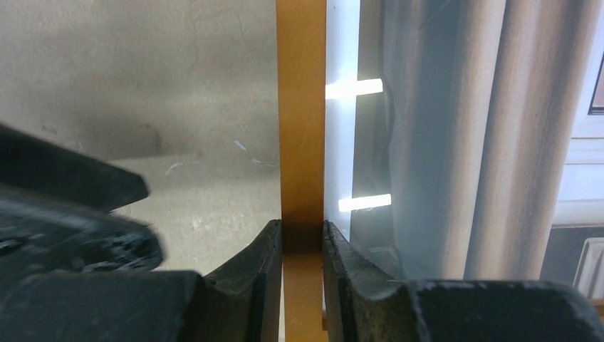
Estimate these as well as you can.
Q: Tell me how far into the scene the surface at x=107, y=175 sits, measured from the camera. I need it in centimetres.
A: 15.7
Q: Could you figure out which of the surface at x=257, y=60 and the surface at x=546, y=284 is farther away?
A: surface at x=257, y=60
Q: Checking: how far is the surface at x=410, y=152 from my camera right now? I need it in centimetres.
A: 19.9
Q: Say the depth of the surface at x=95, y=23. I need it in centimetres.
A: 17.6
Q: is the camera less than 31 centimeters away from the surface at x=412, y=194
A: yes
